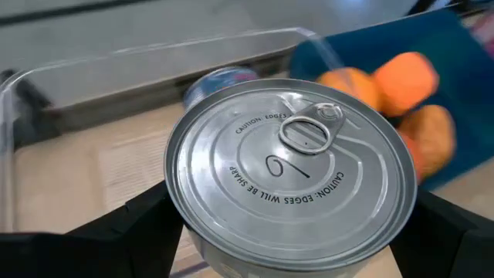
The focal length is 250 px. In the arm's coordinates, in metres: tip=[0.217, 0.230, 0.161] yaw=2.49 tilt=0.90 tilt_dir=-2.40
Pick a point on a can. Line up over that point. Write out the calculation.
Can: pixel (292, 174)
Where the gripper would land: (272, 184)
Error right in the picture ~ -0.004 m
Error up in the picture ~ -0.008 m (measured in the arm's xy plane; from this camera angle, the point appears above the landing spot)
Picture right, in the arm's axes = (cos(yaw), sin(yaw)) = (cos(2.49), sin(2.49)) = (-0.795, 0.606)
Picture up, in the arm's axes = (-sin(yaw), cos(yaw)) = (-0.606, -0.795)
Move = error right * picture right + error up * picture up = -0.004 * (-0.795, 0.606) + (-0.008) * (-0.606, -0.795) = (0.008, 0.004) m
Target = tip + move = (0.217, 0.230) + (0.008, 0.004) = (0.225, 0.234) m
Length of the move = sqrt(0.008**2 + 0.004**2) = 0.009 m
Lined up to begin with (within 0.02 m)? 0.009 < 0.02, so yes
